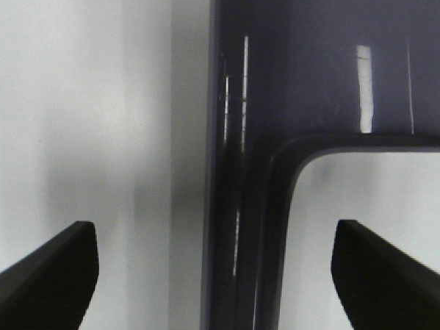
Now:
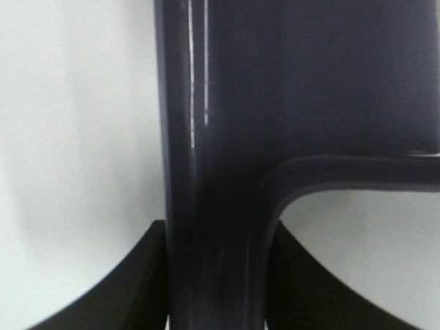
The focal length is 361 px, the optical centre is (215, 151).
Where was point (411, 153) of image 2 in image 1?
[283, 158]
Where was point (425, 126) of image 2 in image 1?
[294, 139]
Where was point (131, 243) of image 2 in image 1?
[46, 207]
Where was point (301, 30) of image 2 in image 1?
[218, 52]
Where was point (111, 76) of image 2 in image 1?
[57, 54]
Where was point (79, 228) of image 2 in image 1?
out of view
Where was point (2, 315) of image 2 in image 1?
out of view
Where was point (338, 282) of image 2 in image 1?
on the gripper
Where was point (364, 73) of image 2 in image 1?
[258, 92]
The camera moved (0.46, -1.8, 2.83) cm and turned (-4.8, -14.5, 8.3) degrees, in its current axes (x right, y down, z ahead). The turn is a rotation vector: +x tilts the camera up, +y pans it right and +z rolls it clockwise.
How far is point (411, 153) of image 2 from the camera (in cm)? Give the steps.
Same point in image 1: (283, 158)
Lens distortion: small
Corrected for the turn = (283, 158) rotated by (4.8, 14.5, -8.3) degrees = (383, 109)
Disparity in y = 109 - 153 = -44 px
Pixels from centre = 109 - 151 = -42 px
Depth = (focal length · move down - pixels from centre · move ahead) / disparity = (361 · (-1.8) - (-42) · 2.83) / (-44) = (-649.8 - (-118.86)) / (-44) = -530.94 / (-44) = 12.1 cm
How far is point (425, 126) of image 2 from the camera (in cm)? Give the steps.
Same point in image 1: (294, 139)
Lens distortion: small
Corrected for the turn = (294, 139) rotated by (4.8, 14.5, -8.3) degrees = (393, 86)
Disparity in y = 86 - 126 = -40 px
Pixels from centre = 86 - 151 = -65 px
Depth = (focal length · move down - pixels from centre · move ahead) / disparity = (361 · (-1.8) - (-65) · 2.83) / (-40) = (-649.8 - (-183.95)) / (-40) = -465.85 / (-40) = 11.6 cm
